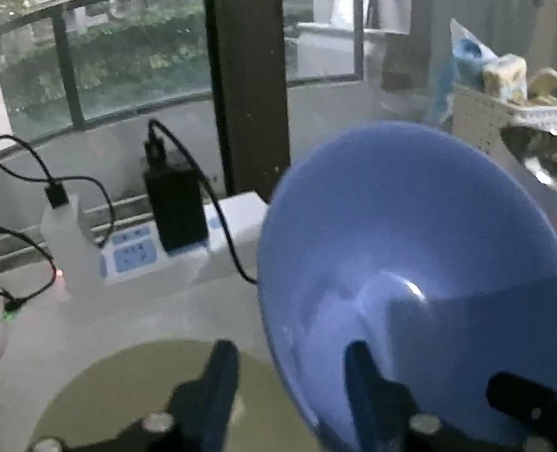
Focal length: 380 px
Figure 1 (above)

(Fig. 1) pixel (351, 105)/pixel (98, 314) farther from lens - Pixel (351, 105).
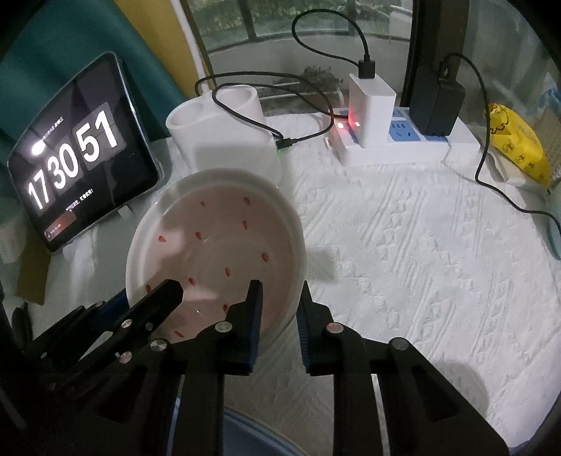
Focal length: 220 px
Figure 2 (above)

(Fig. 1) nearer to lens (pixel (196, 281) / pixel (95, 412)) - Pixel (95, 412).
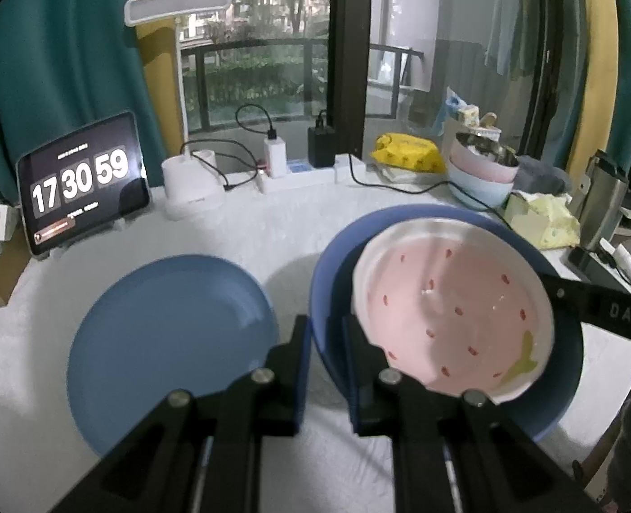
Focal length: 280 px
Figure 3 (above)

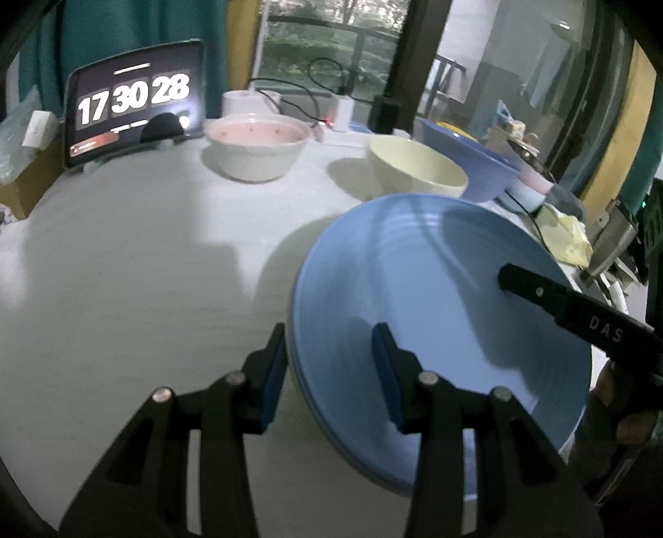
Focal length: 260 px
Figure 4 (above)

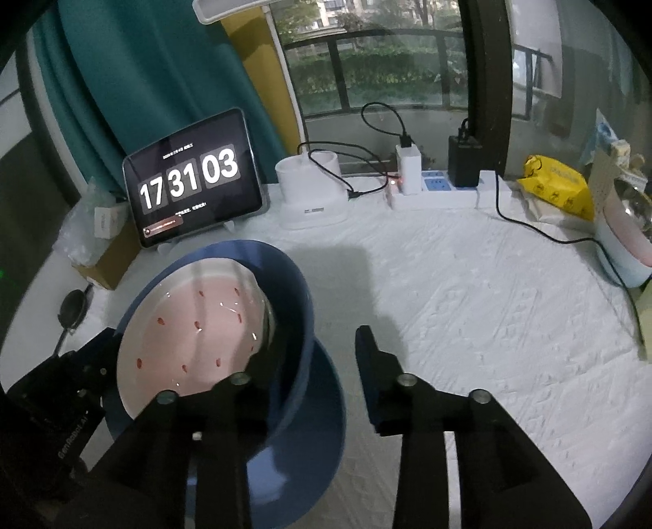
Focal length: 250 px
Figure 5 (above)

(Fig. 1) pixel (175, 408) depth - 89 mm.
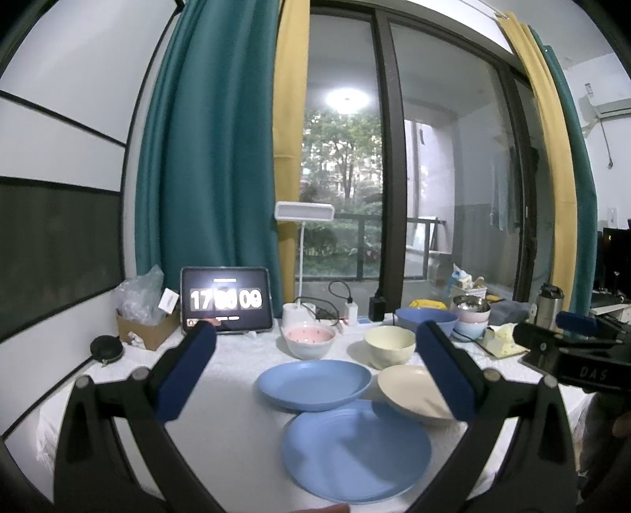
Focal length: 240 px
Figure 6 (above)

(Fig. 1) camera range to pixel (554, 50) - 615 mm.
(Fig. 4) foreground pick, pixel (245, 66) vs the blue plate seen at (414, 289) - The blue plate seen at (414, 289).
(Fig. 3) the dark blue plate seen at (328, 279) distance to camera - 140 mm.
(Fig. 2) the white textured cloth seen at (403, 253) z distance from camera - 150 mm.
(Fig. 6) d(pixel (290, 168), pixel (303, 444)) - 615 mm.
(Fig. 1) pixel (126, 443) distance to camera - 72 mm.
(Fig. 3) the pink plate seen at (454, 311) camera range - 170 mm.
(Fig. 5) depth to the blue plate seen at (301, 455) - 129 mm.
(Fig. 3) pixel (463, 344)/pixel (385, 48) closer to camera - Pixel (463, 344).
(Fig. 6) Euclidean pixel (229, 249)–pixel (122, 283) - 324 mm.
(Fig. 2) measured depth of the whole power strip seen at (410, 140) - 170 mm.
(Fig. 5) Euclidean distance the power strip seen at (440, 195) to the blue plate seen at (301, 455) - 327 mm.
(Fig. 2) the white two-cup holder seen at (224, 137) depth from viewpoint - 175 mm.
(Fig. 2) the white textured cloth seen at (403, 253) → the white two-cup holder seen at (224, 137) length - 179 mm.
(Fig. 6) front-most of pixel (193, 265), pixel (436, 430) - Pixel (436, 430).
